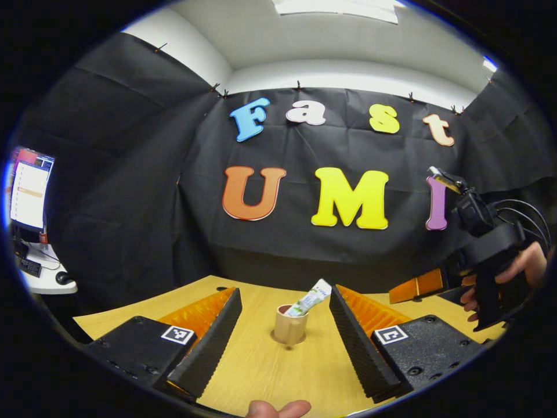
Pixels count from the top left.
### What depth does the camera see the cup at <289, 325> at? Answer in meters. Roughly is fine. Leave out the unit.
0.34

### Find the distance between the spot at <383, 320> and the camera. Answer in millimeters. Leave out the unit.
78

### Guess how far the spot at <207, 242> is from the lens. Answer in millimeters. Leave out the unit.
840

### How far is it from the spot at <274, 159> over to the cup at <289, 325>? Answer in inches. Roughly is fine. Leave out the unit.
32

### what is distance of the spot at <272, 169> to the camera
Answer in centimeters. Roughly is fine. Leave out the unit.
89

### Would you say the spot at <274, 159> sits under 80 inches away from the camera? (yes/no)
Yes

